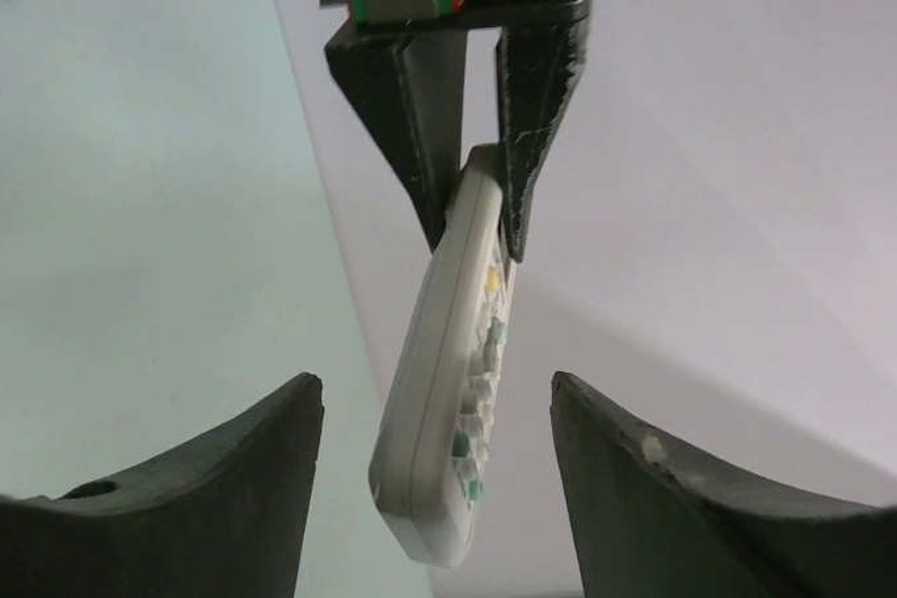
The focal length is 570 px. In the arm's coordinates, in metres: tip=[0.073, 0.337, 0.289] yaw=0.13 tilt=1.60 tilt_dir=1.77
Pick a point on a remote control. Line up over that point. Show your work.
Remote control: at (438, 416)
Going straight down, the gripper lands at: (435, 381)
Error right in the picture ~ -0.015 m
Error up in the picture ~ -0.022 m
Picture right, in the arm's axes = (cos(yaw), sin(yaw)) = (cos(0.13), sin(0.13)) = (0.992, 0.130)
Picture up, in the arm's axes = (-sin(yaw), cos(yaw)) = (-0.130, 0.992)
Move = error right * picture right + error up * picture up = -0.015 * (0.992, 0.130) + (-0.022) * (-0.130, 0.992) = (-0.012, -0.024) m
Target = tip + move = (0.073, 0.337) + (-0.012, -0.024) = (0.061, 0.313) m
Length of the move = sqrt((-0.012)**2 + (-0.024)**2) = 0.027 m
Lined up to begin with (within 0.02 m)? 0.027 >= 0.02, so no
